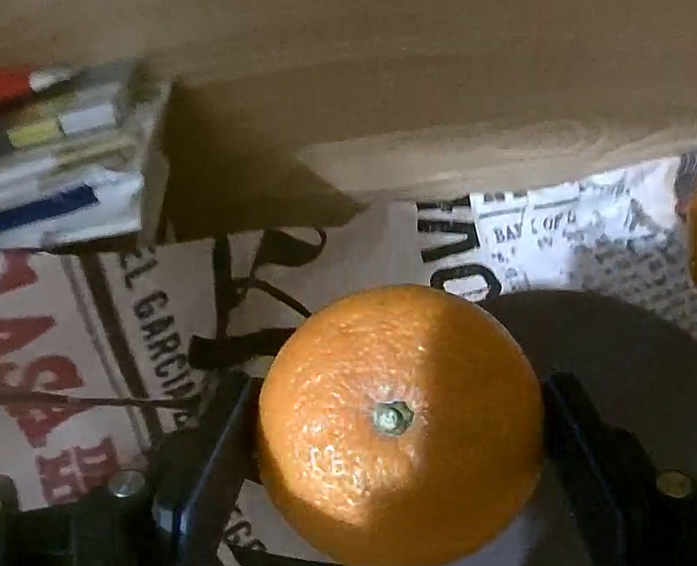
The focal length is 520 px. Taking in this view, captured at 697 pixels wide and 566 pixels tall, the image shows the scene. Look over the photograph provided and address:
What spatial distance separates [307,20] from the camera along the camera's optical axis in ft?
0.71

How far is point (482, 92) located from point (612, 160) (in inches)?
4.70

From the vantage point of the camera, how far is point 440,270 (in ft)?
0.96

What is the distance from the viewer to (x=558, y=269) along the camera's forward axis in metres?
0.30

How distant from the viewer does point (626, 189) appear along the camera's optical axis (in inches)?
12.63

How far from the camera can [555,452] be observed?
0.10m

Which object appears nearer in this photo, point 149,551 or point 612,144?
point 149,551

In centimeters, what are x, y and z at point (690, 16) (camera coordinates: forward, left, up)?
(24.0, -21.0, 16.4)

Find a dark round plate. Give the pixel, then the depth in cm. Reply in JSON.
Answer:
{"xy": [647, 370], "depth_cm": 21.4}

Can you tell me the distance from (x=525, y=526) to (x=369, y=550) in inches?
4.66

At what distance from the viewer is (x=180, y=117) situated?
0.774ft

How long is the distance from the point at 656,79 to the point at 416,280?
20.3 cm

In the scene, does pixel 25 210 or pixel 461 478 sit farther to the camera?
pixel 25 210

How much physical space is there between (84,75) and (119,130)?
2.26 inches

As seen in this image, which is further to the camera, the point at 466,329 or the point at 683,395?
the point at 683,395

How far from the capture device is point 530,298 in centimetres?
24.1

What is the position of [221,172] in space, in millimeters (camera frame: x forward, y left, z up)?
(264, 67, 57)

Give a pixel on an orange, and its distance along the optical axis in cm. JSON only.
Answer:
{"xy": [402, 429], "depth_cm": 9.2}

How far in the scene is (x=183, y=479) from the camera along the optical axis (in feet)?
0.26
